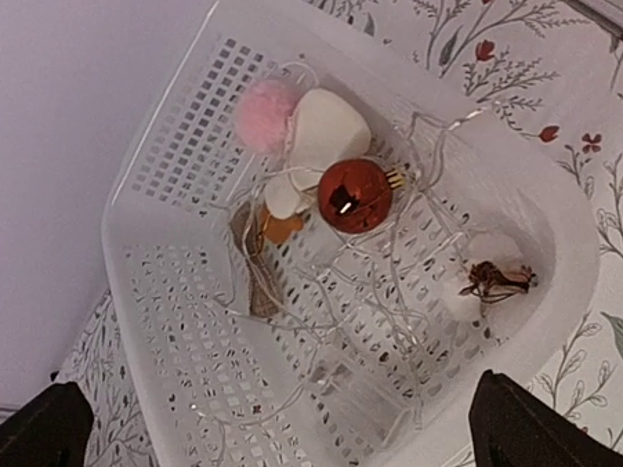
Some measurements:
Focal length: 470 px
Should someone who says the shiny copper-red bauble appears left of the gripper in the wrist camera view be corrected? yes
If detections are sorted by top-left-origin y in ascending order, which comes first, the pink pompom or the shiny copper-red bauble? the pink pompom
